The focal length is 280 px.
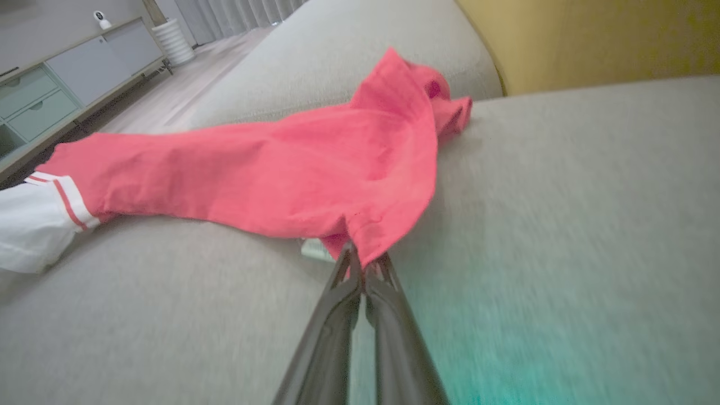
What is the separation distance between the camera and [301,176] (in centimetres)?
16.5

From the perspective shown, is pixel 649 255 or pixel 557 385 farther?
pixel 649 255

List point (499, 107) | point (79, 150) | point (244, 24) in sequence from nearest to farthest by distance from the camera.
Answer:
point (499, 107) < point (79, 150) < point (244, 24)

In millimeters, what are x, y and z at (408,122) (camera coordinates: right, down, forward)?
(32, -67, 180)

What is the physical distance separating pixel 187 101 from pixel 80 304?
2076 mm

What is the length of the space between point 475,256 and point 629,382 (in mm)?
66

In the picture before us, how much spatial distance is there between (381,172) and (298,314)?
0.091 m

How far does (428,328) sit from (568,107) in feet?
0.674

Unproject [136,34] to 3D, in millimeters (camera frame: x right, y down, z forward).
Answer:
(-1852, -1579, 2188)

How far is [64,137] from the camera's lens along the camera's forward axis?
6.128 ft

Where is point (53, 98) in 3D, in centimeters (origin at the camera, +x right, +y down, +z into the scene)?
(-193.8, -80.0, 163.5)

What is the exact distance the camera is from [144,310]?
15.3cm

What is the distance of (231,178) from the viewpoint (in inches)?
7.40

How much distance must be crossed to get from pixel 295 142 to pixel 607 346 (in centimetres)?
18.7

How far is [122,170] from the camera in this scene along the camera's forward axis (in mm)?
214

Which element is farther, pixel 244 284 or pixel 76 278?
pixel 76 278

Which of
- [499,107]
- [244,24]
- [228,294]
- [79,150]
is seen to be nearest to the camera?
[228,294]

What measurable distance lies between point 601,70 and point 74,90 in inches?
106.71

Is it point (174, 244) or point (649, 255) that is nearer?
point (649, 255)

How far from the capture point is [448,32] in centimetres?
45.6

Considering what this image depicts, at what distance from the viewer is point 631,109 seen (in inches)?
7.33

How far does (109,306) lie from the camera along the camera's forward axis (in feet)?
0.529

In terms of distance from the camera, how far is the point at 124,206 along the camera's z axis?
0.209 meters
